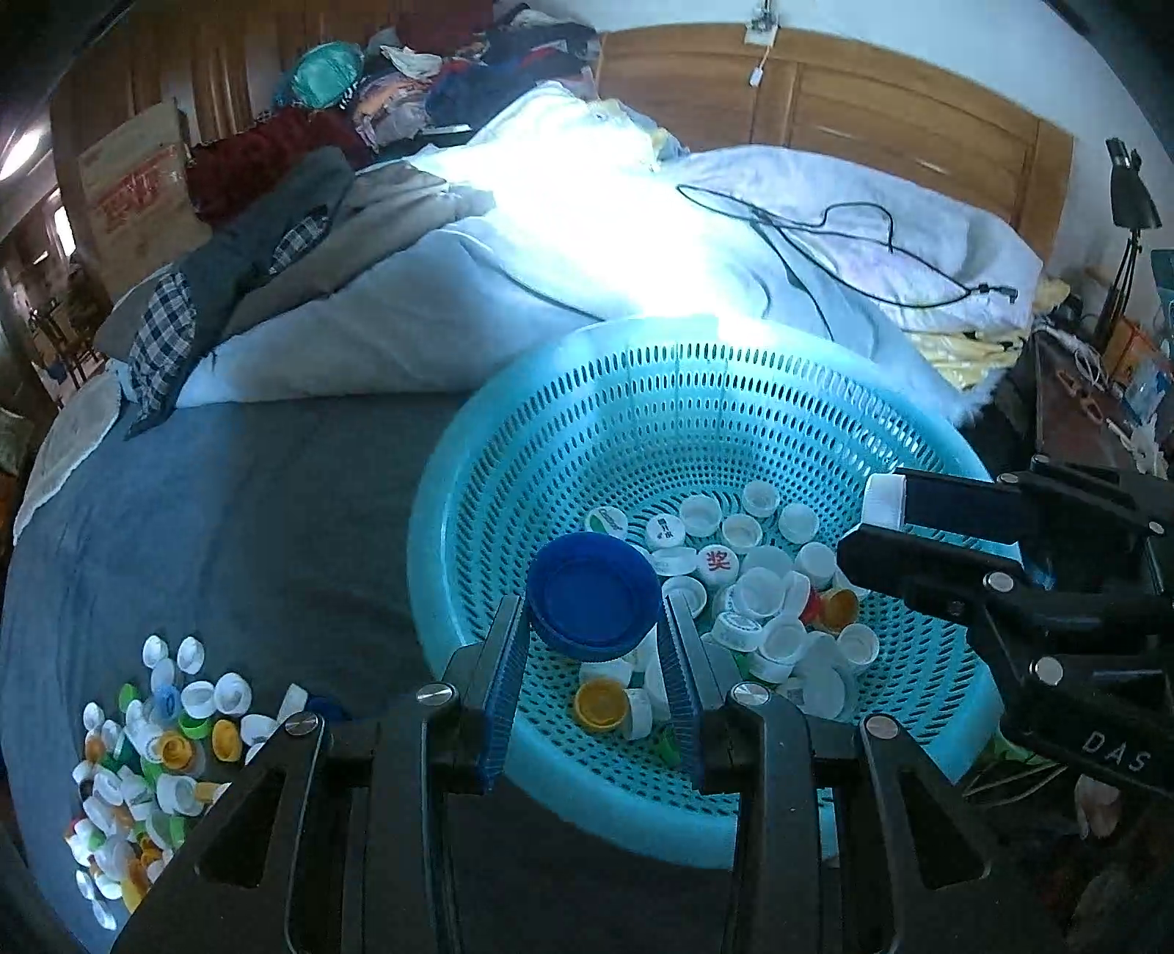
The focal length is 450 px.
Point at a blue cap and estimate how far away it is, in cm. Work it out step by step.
Location: (593, 594)
Endpoints: (579, 532), (608, 659)
Size in pixels = √((608 − 579)² + (659 − 532)²) = 130 px
Real size ≈ 3.8 cm
Depth = focal length × real size / size in pixels = 450 × 3.8 / 130 = 13.2 cm
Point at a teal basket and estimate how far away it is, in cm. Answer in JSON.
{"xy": [637, 415], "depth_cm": 35.6}
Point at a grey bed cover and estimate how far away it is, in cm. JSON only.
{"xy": [254, 528], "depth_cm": 33.5}
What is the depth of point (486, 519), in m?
0.261
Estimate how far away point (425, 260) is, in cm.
51.9
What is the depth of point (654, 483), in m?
0.354
